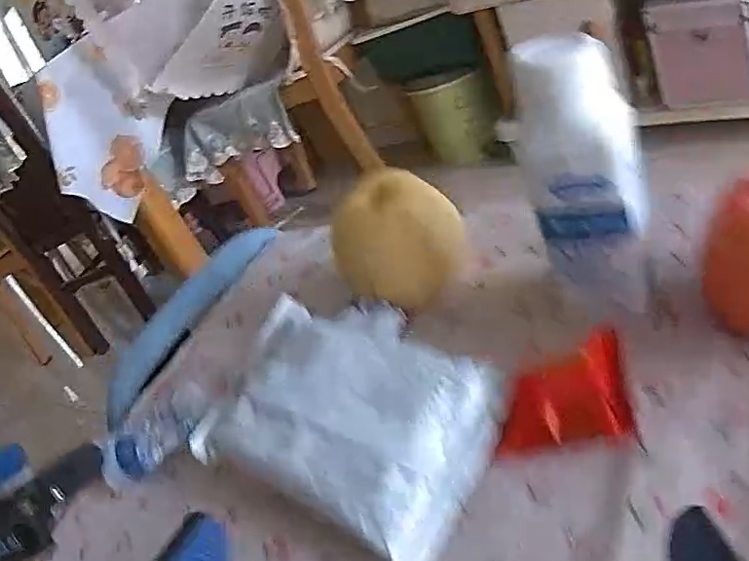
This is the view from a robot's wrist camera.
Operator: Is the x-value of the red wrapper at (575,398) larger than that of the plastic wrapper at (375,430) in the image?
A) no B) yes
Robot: B)
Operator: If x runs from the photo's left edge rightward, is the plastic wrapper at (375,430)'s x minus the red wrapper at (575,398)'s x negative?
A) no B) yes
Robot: B)
